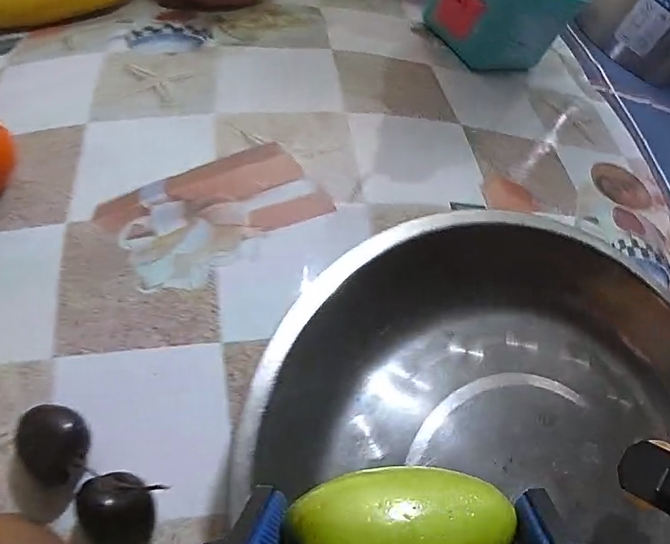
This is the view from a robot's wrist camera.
Query: The teal box at pixel 500,9: less than 10 centimetres from camera? Answer yes or no.
Result: No.
Query: Tell me the distance from the camera to the spot at 216,353. (Unit: centimeters) Round it. Spell it out.
Result: Eighteen centimetres.
Query: How much further away from here is the spot at 535,392 than the spot at 119,541? (Unit: centimeters) Round it. Spell it out.
Result: Seven centimetres.
Query: Does the gap between the lens and the spot at 47,186 exceed 10 centimetres? Answer yes or no.
Result: Yes.
Query: what depth is the green oval fruit at pixel 398,541 at
(Unit: centimeters) Round it. Spell it out.
Result: Nine centimetres.
Query: Which one's nearer, the spot at 441,76 or the spot at 488,168?
Result: The spot at 488,168.
